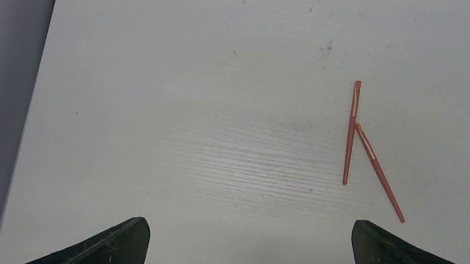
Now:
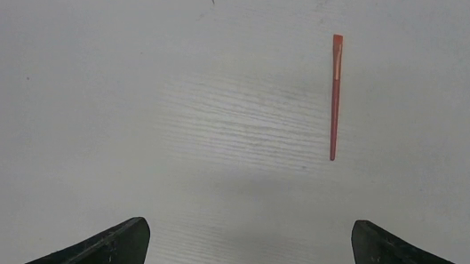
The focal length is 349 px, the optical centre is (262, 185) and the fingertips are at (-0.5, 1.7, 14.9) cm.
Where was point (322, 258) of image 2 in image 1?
out of view
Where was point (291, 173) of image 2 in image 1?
[299, 195]
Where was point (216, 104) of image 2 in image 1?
[235, 135]
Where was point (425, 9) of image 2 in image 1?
[411, 59]
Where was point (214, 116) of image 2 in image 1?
[233, 145]
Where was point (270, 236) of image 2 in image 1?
[281, 250]
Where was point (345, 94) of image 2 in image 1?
[357, 128]
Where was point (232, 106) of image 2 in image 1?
[248, 137]
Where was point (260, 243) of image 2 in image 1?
[272, 256]
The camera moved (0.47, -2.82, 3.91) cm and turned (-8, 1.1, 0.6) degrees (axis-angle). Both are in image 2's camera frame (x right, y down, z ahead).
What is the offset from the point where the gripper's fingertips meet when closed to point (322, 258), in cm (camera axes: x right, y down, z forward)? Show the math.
In image 1: out of view, so can't triangulate
Estimated depth ≈ 30.1 cm
Right of the camera = (x - centre x) * depth / focal length = (322 - 262) * 30.1 / 349 = 5.2 cm
Down from the camera = (y - centre y) * depth / focal length = (258 - 185) * 30.1 / 349 = 6.3 cm
Offset = (right, down, depth) - fingertips = (5.2, 6.3, 30.1) - (-0.5, 1.7, 14.9) = (5.7, 4.6, 15.2) cm
Is that point where the fingertips would close? no
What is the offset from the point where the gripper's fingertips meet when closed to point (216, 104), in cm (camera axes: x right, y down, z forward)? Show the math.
In image 1: (235, 135)
Lens distortion: small
Without the rotation = (235, 135) rotated by (8, -1.1, -0.6) degrees = (227, 84)
Disparity in y = 84 - 104 = -20 px
Pixels from centre = 84 - 185 = -101 px
Depth = (focal length * move down - pixels from centre * move ahead) / disparity = (349 * (-2.82) - (-101) * 3.91) / (-20) = (-984.18 - (-394.91)) / (-20) = -589.27 / (-20) = 29.5 cm
Right of the camera = (x - centre x) * depth / focal length = (216 - 262) * 29.5 / 349 = -3.9 cm
Down from the camera = (y - centre y) * depth / focal length = (104 - 185) * 29.5 / 349 = -6.8 cm
Offset = (right, down, depth) - fingertips = (-3.9, -6.8, 29.5) - (-0.5, 1.7, 14.9) = (-3.4, -8.5, 14.6) cm
Is that point where the fingertips would close? no
